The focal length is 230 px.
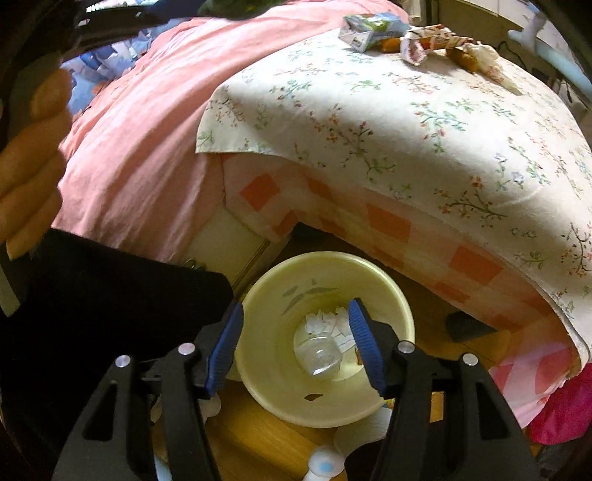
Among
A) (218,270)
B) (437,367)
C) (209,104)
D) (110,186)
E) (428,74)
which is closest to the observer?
(437,367)

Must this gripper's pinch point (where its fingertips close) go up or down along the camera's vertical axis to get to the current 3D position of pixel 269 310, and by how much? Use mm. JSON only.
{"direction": "down", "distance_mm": 57}

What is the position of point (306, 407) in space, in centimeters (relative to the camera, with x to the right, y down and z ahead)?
(1.5, 22.3, 26.4)

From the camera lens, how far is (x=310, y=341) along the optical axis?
0.457 meters

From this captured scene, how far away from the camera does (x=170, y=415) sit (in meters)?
0.042

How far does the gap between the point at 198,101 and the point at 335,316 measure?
1.485 ft

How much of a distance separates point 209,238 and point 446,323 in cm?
52.2

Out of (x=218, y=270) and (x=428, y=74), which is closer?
(x=428, y=74)

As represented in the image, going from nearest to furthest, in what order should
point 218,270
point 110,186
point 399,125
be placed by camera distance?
point 399,125 → point 110,186 → point 218,270

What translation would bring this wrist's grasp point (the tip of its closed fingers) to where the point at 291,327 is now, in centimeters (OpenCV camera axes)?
(-1.1, 12.6, 32.0)

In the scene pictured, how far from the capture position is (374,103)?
135 mm

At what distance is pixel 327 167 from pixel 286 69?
0.406 feet

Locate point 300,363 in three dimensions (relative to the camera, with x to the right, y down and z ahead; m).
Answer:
(0.011, 0.243, 0.438)

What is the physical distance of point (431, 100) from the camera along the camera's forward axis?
0.129 meters

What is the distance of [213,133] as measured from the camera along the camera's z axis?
23.1 centimetres

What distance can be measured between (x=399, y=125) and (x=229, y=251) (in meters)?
0.353

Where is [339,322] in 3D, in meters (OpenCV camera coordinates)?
(0.092, 0.155, 0.458)

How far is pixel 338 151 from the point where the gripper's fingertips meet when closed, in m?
0.135

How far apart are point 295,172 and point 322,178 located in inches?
2.26

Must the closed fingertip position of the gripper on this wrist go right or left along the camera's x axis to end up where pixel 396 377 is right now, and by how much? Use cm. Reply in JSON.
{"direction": "right", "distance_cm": 3.2}

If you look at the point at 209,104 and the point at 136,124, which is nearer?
the point at 136,124

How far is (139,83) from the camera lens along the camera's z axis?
0.740ft

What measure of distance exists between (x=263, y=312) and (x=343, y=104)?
276 mm

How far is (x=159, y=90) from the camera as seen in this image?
0.642 ft

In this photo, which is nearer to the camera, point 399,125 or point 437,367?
point 437,367

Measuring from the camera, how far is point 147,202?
21.7 cm

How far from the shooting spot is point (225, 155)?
274 millimetres
